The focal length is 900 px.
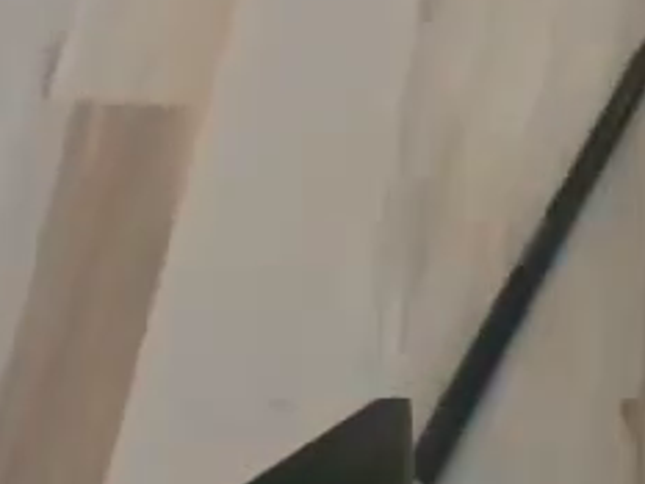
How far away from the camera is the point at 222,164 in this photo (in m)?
0.204

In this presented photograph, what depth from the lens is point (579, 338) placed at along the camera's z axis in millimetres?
165

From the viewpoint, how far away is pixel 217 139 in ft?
0.680

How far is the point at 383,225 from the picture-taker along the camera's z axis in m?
0.187

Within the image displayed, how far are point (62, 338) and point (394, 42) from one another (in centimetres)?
9.4

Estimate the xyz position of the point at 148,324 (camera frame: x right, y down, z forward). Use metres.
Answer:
(-0.034, 0.017, 0.192)

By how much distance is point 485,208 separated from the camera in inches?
7.19

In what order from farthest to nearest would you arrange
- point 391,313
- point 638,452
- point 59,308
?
point 59,308, point 391,313, point 638,452

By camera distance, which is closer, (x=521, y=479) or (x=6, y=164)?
(x=521, y=479)

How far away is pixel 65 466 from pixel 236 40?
0.100 metres

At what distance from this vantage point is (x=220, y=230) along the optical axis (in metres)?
0.197

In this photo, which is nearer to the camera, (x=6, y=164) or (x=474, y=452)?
(x=474, y=452)

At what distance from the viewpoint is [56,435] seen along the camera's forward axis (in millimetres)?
186

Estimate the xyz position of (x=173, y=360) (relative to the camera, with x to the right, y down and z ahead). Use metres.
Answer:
(-0.028, 0.024, 0.187)

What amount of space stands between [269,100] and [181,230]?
3.5 cm

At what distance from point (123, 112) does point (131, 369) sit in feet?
0.202

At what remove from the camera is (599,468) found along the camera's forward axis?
0.506 ft

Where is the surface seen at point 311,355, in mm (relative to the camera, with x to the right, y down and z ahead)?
(-1, 22, 179)

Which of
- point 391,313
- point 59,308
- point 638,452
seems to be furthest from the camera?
point 59,308

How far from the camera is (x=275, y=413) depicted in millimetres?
176

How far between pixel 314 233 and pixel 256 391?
3.4cm

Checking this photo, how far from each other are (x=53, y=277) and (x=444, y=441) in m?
0.090

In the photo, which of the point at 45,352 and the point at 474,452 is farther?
the point at 45,352
